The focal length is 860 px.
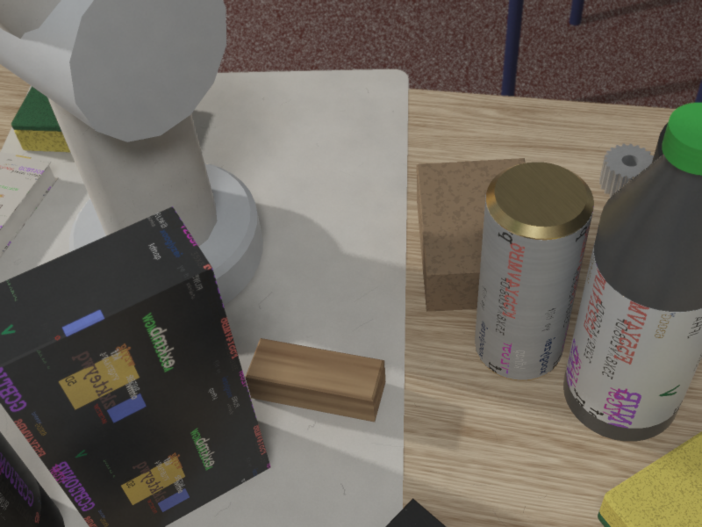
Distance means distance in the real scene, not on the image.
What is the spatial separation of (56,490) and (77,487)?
0.10 meters

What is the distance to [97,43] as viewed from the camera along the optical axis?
0.40 metres

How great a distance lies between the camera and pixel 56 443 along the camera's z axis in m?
0.38

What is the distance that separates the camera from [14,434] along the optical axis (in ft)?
1.68

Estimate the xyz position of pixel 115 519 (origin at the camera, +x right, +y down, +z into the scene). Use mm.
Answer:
(-120, 130, 438)

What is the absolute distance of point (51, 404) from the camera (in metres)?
0.36

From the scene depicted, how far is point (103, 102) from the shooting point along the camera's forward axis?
1.368 feet

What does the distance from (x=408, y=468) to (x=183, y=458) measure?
0.13 meters

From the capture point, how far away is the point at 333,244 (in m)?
0.59

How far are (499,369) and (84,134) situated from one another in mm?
269

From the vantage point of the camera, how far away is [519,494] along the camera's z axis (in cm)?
46.9

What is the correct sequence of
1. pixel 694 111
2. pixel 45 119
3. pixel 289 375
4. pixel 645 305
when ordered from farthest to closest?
pixel 45 119 → pixel 289 375 → pixel 645 305 → pixel 694 111

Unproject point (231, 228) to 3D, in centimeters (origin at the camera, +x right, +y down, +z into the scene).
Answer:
(-7.8, -2.3, 56.1)

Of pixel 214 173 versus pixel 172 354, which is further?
pixel 214 173

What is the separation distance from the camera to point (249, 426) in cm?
44.7

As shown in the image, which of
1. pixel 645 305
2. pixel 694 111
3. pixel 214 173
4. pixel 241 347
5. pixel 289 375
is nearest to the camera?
pixel 694 111

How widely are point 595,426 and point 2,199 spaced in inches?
16.97

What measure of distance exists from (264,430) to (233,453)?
49mm

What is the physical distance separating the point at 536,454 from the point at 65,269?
276 millimetres

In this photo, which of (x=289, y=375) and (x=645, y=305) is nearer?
(x=645, y=305)

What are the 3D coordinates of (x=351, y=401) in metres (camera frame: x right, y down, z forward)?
(0.000, 0.078, 0.490)

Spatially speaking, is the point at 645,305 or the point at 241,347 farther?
the point at 241,347

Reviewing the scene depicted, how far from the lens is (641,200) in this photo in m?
0.38
